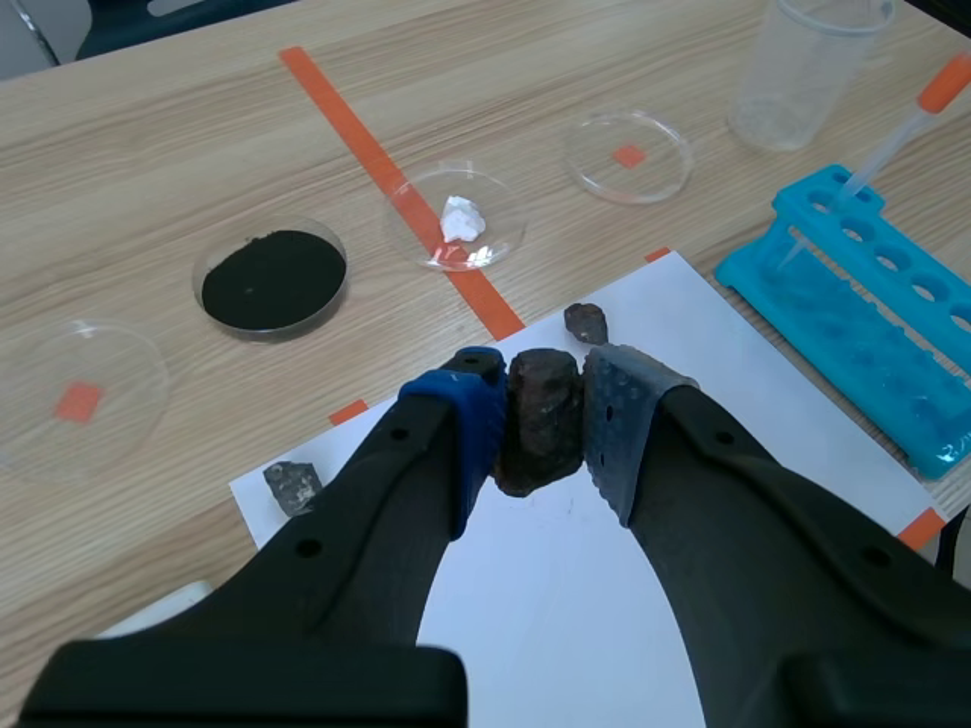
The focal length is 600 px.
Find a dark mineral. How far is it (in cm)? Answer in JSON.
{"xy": [540, 454], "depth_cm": 13.2}
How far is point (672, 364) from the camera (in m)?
0.33
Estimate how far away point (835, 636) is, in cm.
7.0
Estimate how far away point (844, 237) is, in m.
0.29
